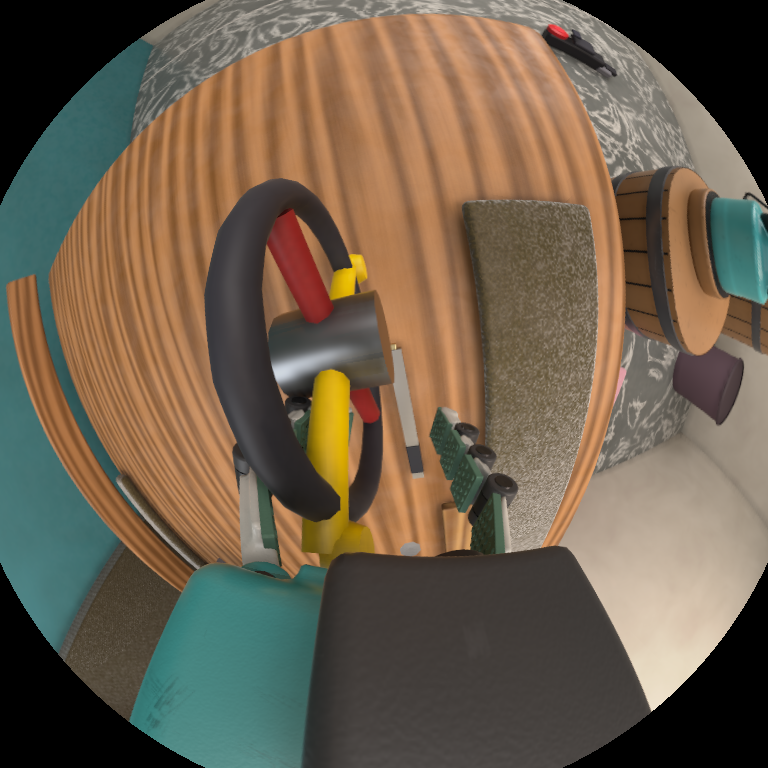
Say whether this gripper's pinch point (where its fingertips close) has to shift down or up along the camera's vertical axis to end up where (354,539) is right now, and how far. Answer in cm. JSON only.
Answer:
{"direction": "down", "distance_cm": 2.9}

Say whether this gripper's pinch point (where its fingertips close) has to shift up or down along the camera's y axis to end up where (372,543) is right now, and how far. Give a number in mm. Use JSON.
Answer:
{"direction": "down", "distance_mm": 40}

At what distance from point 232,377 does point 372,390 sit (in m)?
0.163

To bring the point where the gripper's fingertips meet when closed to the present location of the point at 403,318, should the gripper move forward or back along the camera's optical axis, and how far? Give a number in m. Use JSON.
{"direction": "forward", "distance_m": 0.130}

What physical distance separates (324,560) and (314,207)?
0.526 ft

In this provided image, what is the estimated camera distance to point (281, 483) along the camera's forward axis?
0.060 meters

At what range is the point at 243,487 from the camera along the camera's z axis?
0.235 ft

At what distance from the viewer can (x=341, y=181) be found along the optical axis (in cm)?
21.4

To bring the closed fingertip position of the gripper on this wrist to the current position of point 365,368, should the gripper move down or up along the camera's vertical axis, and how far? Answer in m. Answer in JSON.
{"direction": "up", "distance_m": 0.031}

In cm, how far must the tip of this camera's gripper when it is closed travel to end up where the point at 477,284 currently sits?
18.4

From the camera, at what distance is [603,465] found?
4.108ft

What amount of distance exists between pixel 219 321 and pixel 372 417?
5.92 inches

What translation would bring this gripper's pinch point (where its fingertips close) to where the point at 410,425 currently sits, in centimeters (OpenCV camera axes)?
(3.5, 2.9, 17.7)

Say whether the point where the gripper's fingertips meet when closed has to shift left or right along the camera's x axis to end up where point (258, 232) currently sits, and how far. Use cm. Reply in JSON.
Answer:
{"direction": "left", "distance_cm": 3.3}

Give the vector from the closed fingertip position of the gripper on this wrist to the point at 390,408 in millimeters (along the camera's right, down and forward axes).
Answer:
(9, 7, 178)

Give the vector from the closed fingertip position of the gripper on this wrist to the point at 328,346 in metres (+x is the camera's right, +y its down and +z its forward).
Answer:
(-0.025, -0.041, -0.034)

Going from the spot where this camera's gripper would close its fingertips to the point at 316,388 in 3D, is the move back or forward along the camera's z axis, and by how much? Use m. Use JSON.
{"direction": "back", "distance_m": 0.034}

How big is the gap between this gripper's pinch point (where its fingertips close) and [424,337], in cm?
16.4

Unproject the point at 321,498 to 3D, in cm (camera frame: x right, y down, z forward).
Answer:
(-1.9, 3.5, 7.1)

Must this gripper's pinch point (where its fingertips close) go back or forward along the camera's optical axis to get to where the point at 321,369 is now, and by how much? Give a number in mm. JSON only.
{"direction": "back", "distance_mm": 30}
